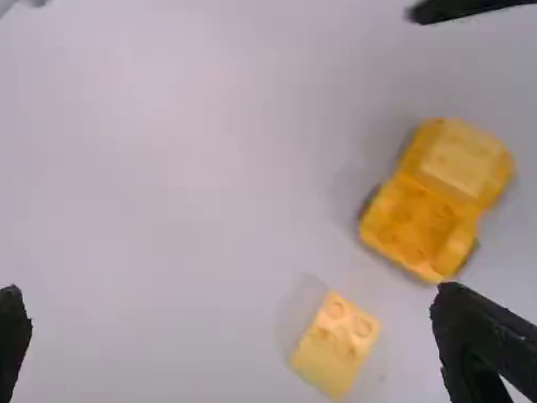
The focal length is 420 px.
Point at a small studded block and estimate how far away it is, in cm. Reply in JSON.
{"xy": [337, 345], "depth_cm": 21.9}
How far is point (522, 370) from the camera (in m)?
0.067
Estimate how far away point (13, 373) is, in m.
0.088
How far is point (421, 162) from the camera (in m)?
0.235
